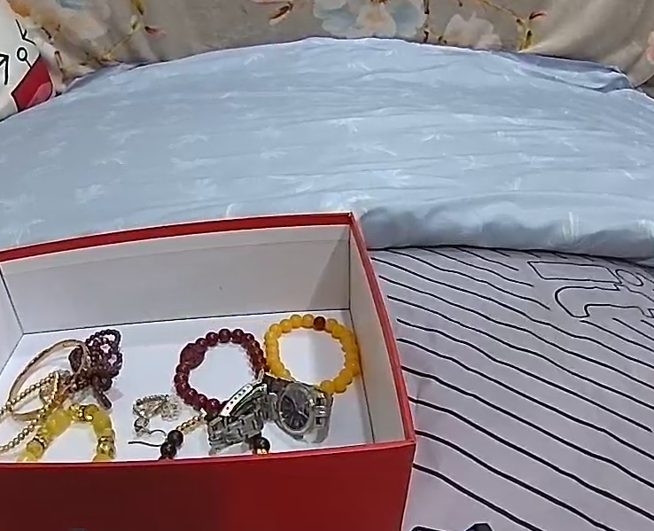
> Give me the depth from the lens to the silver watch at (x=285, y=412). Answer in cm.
Estimated at 25.1 cm.
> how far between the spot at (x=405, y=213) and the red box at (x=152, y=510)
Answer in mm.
Looks like 292 mm.
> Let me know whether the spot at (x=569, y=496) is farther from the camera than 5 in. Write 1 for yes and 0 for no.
1
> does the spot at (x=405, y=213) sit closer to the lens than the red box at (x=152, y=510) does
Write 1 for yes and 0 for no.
0
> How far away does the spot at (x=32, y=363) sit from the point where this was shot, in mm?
The spot at (x=32, y=363) sits about 298 mm away.
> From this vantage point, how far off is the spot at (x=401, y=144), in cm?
Around 56.2 cm.
